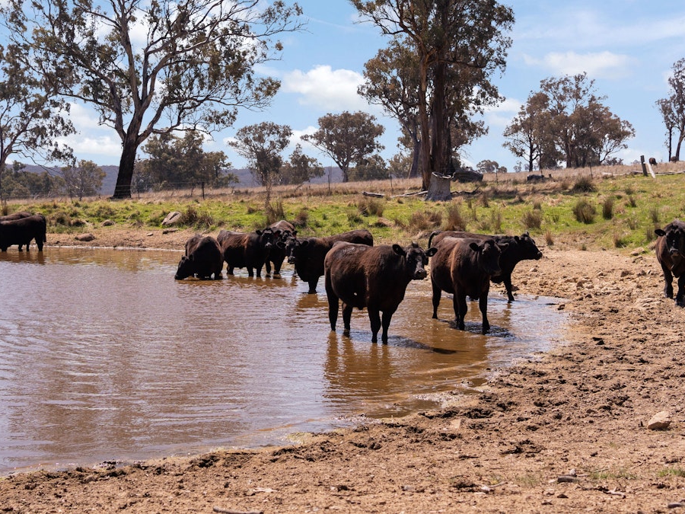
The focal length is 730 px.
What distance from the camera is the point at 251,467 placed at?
6.22 meters

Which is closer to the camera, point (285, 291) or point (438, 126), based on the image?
point (285, 291)

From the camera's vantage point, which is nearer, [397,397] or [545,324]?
[397,397]

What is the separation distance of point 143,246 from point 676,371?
2406cm

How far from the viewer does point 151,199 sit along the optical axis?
43.1 m

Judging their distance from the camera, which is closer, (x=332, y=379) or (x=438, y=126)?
(x=332, y=379)

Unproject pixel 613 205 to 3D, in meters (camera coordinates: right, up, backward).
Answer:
(9.12, 1.74, -24.54)

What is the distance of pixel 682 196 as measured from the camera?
25898mm

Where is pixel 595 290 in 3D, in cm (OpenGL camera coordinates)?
(554, -73, -1596)

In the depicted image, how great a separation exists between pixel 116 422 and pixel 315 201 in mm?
30029

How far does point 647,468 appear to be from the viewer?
549cm

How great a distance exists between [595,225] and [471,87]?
33.7 m

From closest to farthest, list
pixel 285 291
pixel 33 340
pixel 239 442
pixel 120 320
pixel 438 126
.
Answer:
pixel 239 442
pixel 33 340
pixel 120 320
pixel 285 291
pixel 438 126

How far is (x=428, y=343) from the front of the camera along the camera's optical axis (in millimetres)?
11692

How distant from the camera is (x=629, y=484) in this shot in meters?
5.12

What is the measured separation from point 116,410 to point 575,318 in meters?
8.87

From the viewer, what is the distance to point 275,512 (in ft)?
16.5

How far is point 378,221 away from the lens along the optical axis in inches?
1081

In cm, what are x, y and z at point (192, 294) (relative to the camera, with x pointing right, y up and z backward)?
(-352, -88, -1713)

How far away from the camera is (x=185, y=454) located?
21.7 ft

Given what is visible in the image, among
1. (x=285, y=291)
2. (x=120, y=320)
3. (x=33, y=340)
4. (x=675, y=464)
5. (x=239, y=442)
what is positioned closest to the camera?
(x=675, y=464)

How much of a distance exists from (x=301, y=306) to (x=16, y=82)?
2164 inches

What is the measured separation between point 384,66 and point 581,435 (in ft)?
191
